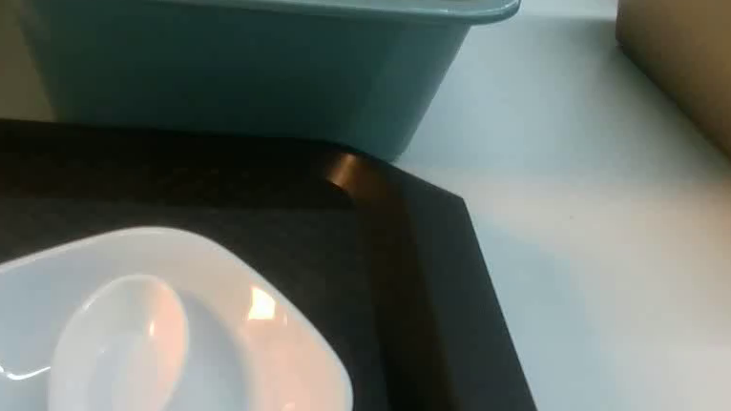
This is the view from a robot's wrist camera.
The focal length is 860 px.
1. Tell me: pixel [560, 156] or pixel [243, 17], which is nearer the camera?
pixel [243, 17]
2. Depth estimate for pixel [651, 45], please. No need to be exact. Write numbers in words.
forty-nine centimetres
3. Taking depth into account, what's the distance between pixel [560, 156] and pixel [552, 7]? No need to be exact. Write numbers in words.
eighteen centimetres
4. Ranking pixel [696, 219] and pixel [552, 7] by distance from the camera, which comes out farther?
pixel [552, 7]
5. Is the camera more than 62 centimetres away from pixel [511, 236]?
no
